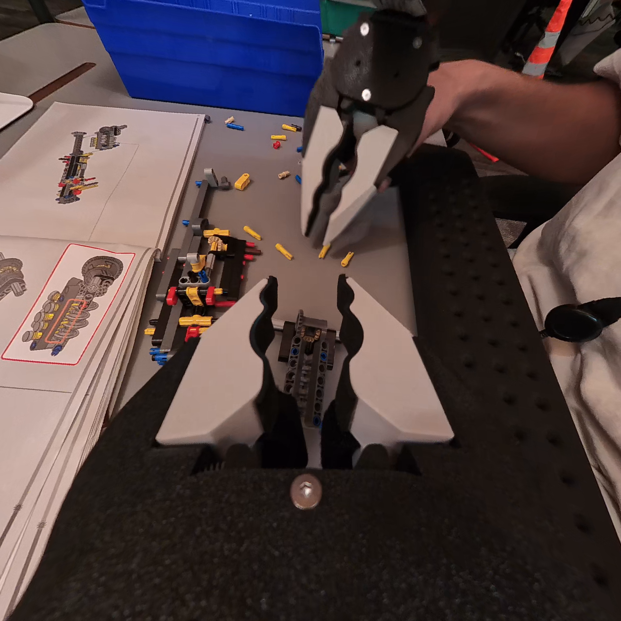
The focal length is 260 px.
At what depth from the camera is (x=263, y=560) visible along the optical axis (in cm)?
4.1

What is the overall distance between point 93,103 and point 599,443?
672 millimetres

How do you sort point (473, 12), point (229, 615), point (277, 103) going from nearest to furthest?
point (229, 615), point (277, 103), point (473, 12)

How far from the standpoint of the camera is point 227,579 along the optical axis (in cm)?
4.0

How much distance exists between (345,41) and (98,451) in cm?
27.9

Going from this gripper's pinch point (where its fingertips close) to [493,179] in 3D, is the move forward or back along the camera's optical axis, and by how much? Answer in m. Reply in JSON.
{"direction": "forward", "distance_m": 0.243}

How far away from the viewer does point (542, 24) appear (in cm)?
284.6

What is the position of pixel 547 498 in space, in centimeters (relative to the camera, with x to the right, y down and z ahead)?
(13.5, 10.7, 14.8)

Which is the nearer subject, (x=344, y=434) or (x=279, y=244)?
(x=344, y=434)

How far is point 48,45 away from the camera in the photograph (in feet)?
1.483

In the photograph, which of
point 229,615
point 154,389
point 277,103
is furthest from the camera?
point 277,103

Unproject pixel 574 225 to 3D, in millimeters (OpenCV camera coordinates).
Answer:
(242, -78, 239)

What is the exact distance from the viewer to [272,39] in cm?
32.3

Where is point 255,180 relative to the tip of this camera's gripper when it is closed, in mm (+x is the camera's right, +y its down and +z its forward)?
(-66, -141, 158)

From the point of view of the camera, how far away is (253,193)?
0.977 feet

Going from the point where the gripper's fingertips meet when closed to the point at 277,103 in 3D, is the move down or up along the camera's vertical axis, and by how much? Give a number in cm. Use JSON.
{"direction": "up", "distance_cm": 29.4}

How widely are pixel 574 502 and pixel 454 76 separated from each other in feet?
1.078

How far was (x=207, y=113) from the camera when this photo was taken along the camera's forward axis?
0.382 metres

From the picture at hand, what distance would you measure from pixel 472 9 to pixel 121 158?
47.92 inches

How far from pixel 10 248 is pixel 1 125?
0.245 meters

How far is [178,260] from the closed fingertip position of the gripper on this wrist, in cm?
14.4

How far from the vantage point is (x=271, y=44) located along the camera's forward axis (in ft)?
1.077

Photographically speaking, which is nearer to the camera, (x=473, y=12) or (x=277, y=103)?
(x=277, y=103)

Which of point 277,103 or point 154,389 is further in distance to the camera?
point 277,103

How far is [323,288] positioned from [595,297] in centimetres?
21.6

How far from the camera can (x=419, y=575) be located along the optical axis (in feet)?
0.132

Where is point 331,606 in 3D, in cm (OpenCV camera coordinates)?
(0.3, 4.3, 3.8)
